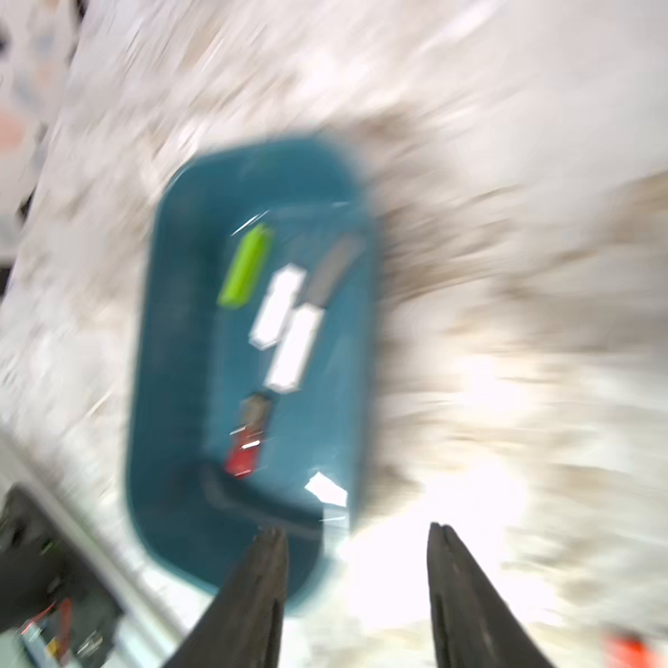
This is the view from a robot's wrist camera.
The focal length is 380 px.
| fingertip distance (the white rectangular plastic flash drive at <286, 281>) | 20.3cm |
